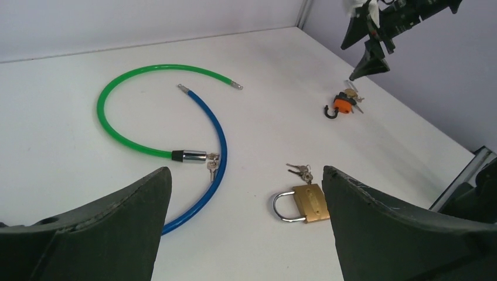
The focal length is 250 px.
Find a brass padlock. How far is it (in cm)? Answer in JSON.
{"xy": [307, 194], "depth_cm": 43.6}
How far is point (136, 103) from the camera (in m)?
0.515
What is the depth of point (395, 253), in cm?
7.5
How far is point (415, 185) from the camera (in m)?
0.530
